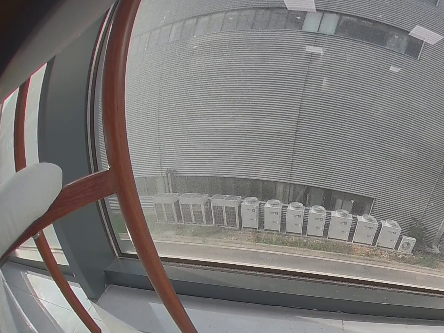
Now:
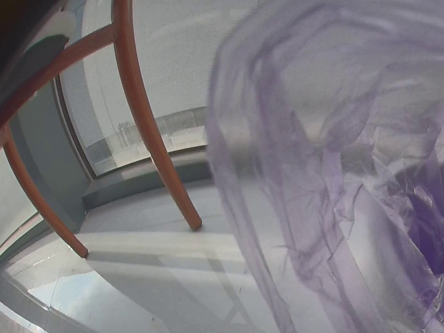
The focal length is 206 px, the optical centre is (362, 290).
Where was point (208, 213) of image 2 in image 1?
out of view
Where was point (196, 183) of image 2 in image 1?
[210, 301]
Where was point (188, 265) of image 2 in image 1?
out of view
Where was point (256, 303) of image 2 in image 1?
out of view
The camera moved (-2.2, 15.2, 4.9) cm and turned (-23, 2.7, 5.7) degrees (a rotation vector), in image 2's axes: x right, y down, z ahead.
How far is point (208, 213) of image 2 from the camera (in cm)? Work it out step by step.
Same point in image 1: out of view, so can't triangulate
Depth ≈ 36.1 cm
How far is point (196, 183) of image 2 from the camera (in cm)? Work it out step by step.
Same point in image 1: (210, 301)
Lens distortion: too large to triangulate
Depth ≈ 38.8 cm
